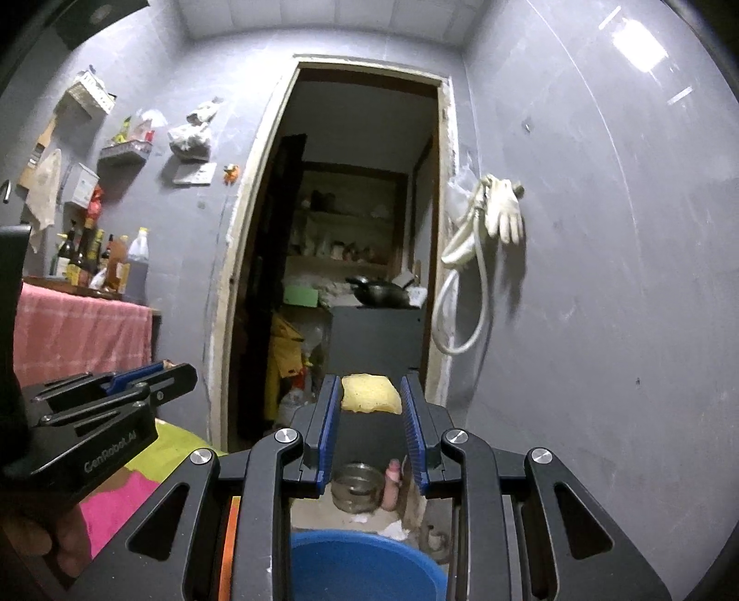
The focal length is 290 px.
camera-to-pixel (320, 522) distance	33.2 inches
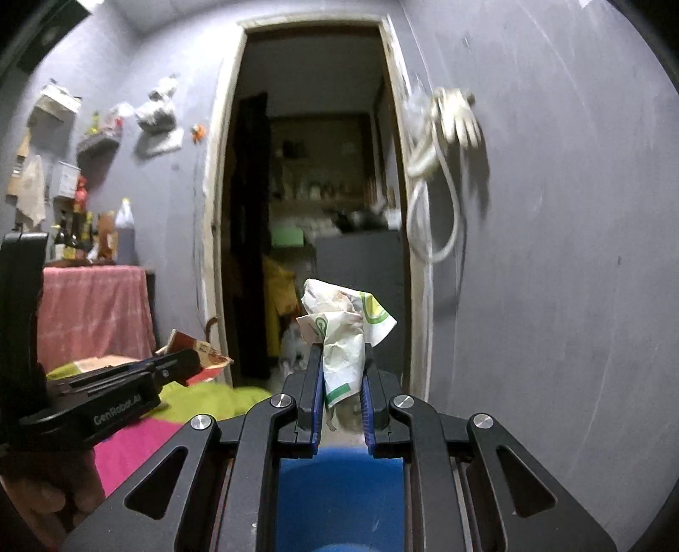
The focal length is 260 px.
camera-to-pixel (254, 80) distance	53.5 inches
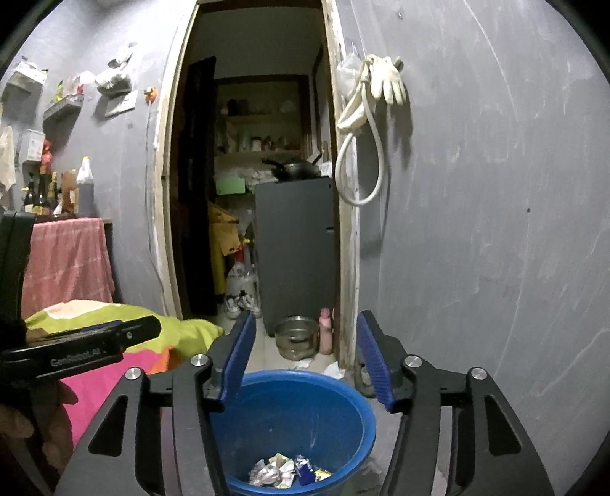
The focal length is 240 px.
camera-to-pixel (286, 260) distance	47.0 inches
